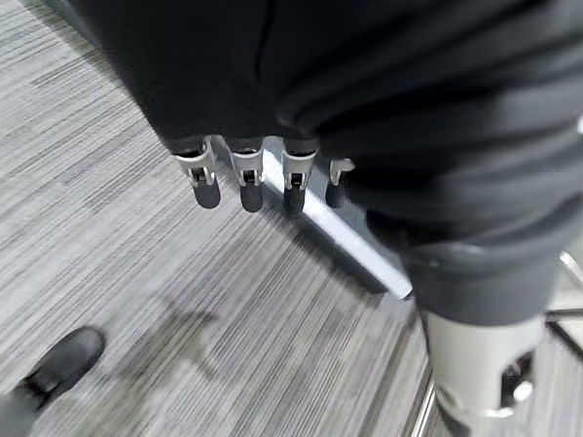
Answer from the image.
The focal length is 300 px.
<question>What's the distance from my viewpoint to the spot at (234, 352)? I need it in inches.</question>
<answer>approx. 23.1 inches</answer>
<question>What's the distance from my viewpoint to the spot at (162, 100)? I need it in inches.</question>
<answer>approx. 3.2 inches</answer>
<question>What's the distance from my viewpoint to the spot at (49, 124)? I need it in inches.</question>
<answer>approx. 23.0 inches</answer>
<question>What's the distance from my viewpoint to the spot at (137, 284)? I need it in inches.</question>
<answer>approx. 21.9 inches</answer>
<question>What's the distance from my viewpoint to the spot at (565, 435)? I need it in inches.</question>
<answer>approx. 34.0 inches</answer>
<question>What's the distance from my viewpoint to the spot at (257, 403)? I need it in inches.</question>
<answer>approx. 22.6 inches</answer>
